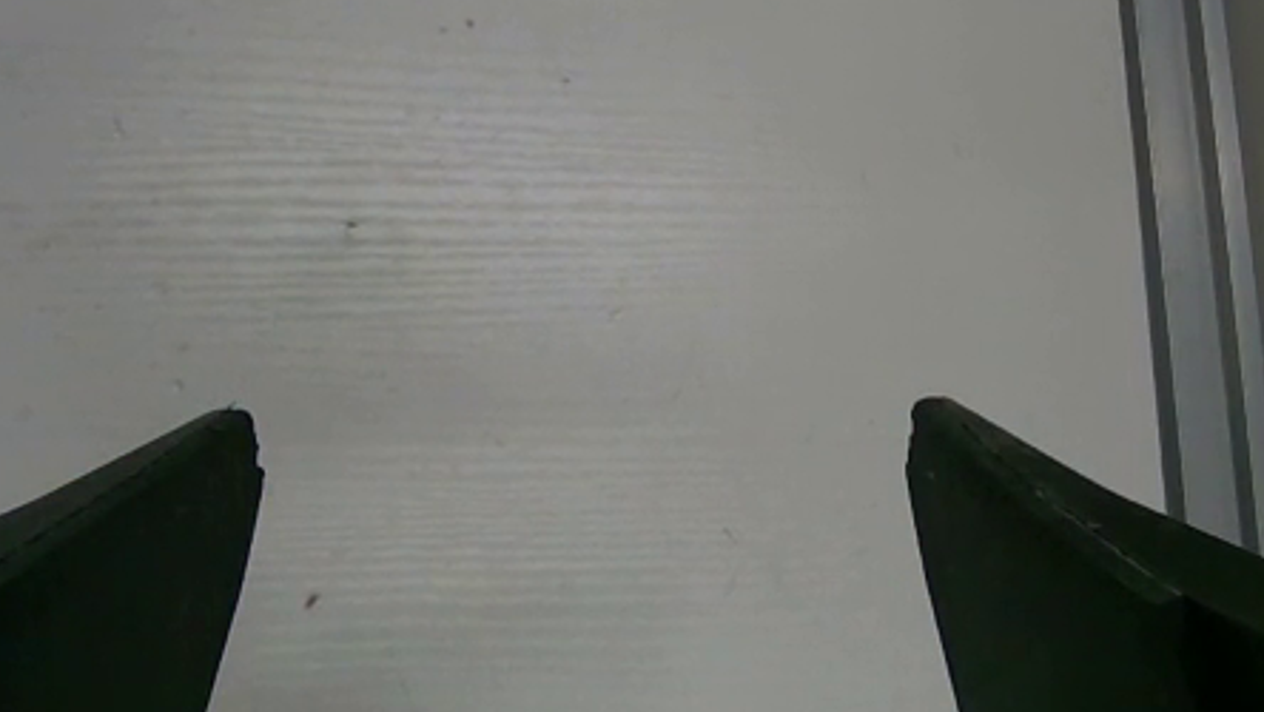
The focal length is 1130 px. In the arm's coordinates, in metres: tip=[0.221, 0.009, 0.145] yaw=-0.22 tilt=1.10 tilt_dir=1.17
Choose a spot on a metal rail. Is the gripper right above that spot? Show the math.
Metal rail: pixel (1185, 75)
Where the gripper would land: (432, 463)
Gap right in the picture ≈ 0.249 m
Gap up in the picture ≈ 0.127 m
Picture right, in the arm's axes = (cos(yaw), sin(yaw)) = (cos(-0.22), sin(-0.22)) = (0.976, -0.218)
Picture up, in the arm's axes = (-sin(yaw), cos(yaw)) = (0.218, 0.976)
Move = gap right × picture right + gap up × picture up = 0.249 × (0.976, -0.218) + 0.127 × (0.218, 0.976) = (0.271, 0.070) m
Goal = tip + move = (0.221, 0.009) + (0.271, 0.070) = (0.492, 0.079) m
Distance to move = √(0.271² + 0.070²) = 0.280 m
Lined up (within 0.02 m)? 0.280 ≥ 0.02, so no
